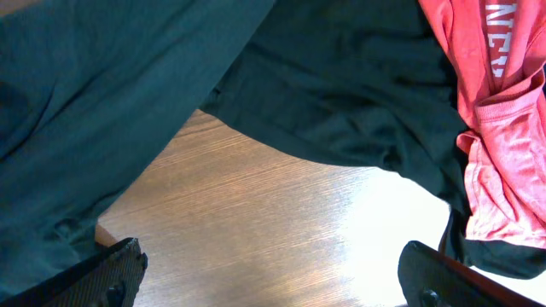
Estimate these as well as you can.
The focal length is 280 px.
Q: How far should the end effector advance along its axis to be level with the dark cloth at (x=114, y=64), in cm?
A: around 28.2 cm
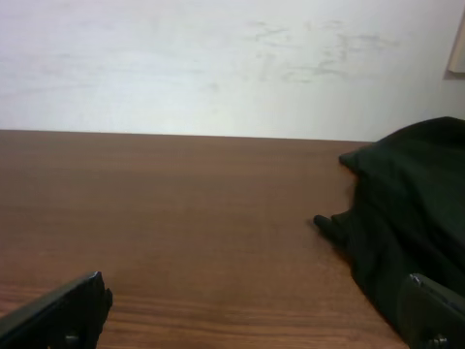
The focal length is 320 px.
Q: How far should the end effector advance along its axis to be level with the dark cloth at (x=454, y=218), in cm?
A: around 24.5 cm
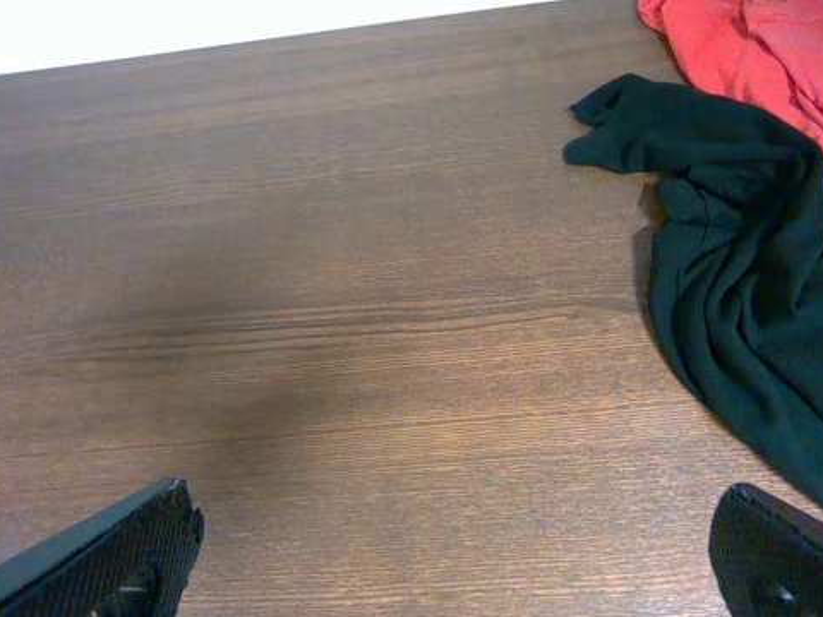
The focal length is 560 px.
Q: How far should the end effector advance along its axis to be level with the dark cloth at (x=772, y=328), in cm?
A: around 26.4 cm
